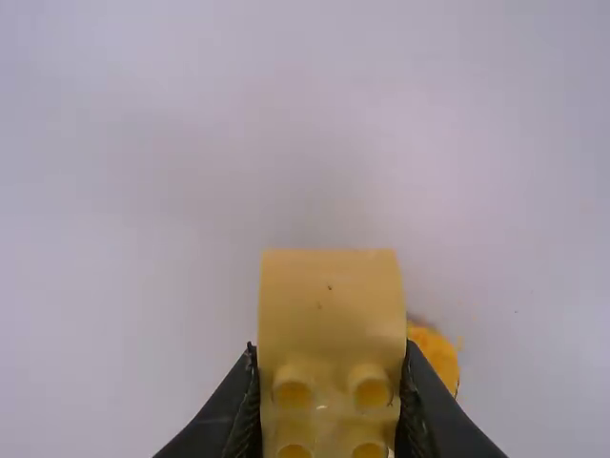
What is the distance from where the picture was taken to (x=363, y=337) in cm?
7.9

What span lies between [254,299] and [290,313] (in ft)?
0.385

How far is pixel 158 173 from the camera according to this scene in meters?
0.188

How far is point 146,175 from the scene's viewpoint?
18.9cm

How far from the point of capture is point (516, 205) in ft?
0.578

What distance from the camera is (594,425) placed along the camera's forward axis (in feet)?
0.623

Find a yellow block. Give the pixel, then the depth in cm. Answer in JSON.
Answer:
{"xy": [331, 301], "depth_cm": 8.2}

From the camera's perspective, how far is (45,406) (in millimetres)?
216

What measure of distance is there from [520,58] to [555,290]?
4.35 inches

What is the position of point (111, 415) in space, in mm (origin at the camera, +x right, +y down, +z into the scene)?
(-116, 106, 213)

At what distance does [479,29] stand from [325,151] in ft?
0.287

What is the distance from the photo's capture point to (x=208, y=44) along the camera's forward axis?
176 mm

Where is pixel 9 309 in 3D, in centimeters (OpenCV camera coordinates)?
(-17.2, 4.3, 20.8)

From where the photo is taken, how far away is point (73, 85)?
185 mm

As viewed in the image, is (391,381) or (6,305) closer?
(391,381)

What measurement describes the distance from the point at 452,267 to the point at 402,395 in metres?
0.120

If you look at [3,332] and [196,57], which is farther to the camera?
[3,332]

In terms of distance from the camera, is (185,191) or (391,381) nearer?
(391,381)
